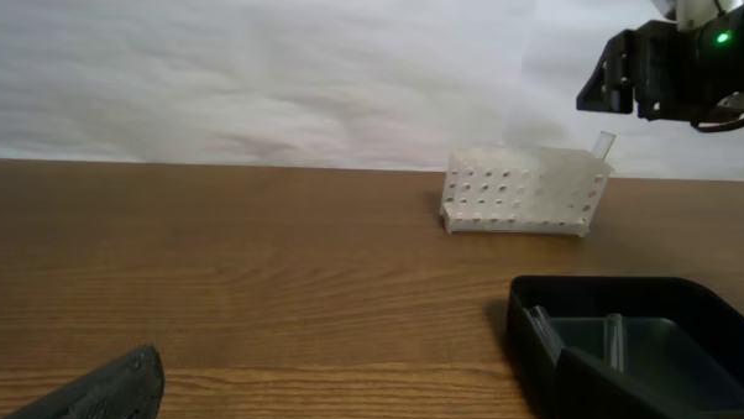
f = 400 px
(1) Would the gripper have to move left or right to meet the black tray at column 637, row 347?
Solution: My answer: right.
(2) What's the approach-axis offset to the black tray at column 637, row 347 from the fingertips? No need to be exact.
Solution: 194 mm from the fingertips.
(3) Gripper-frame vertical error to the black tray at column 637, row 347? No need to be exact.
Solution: It's 172 mm down in the gripper's frame.
